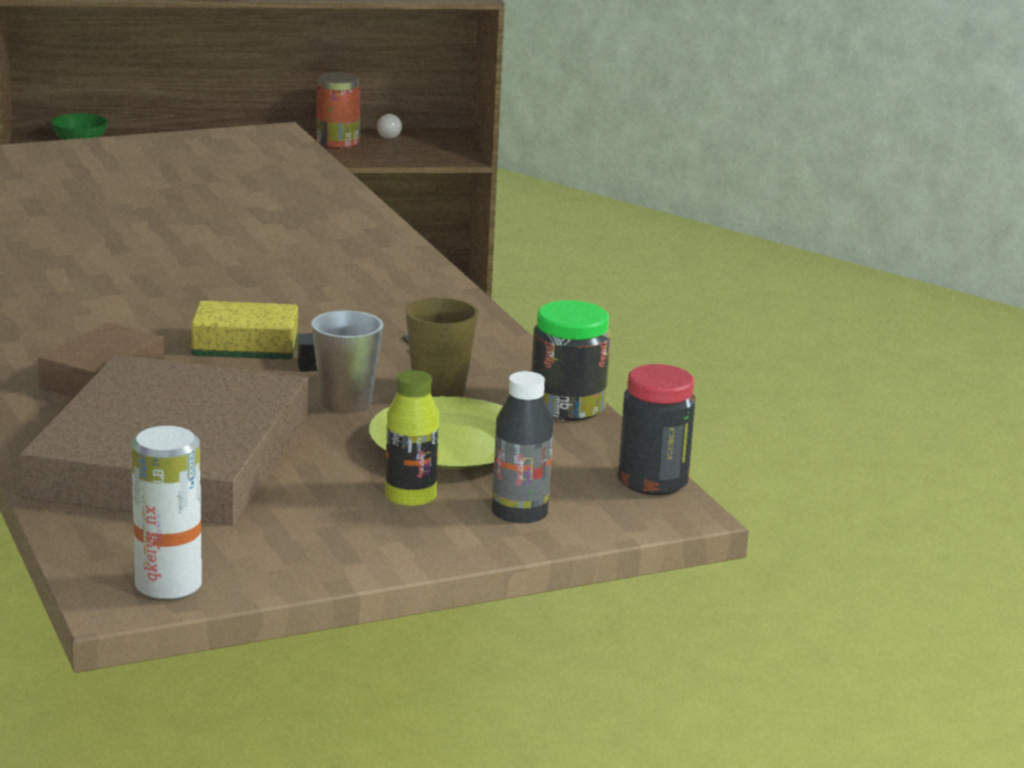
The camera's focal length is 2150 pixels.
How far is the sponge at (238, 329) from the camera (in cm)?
217.0
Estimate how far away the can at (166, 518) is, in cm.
173.0
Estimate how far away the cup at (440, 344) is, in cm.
219.4
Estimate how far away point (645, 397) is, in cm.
190.0
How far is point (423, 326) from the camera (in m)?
2.061
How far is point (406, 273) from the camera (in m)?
2.428
